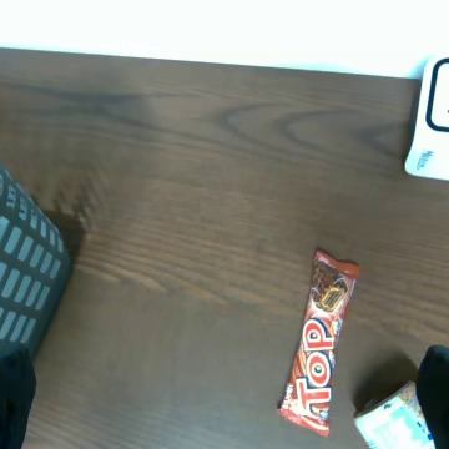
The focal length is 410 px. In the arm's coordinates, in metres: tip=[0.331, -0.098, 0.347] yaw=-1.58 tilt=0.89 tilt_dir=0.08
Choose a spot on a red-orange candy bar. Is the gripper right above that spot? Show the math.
Red-orange candy bar: pixel (307, 398)
Going straight down, the gripper lands at: (254, 400)
Offset right in the picture: about 0.052 m
Offset up in the picture: about 0.001 m
Picture right, in the arm's axes = (cos(yaw), sin(yaw)) = (cos(-1.58), sin(-1.58)) = (-0.009, -1.000)
Picture up, in the arm's axes = (-sin(yaw), cos(yaw)) = (1.000, -0.009)
Move = offset right * picture right + offset up * picture up = 0.052 * (-0.009, -1.000) + 0.001 * (1.000, -0.009) = (0.001, -0.052) m
Goal = tip + move = (0.331, -0.098) + (0.001, -0.052) = (0.332, -0.150) m
Length of the move = sqrt(0.001^2 + (-0.052)^2) = 0.052 m
Lined up (within 0.02 m)? 0.052 >= 0.02, so no
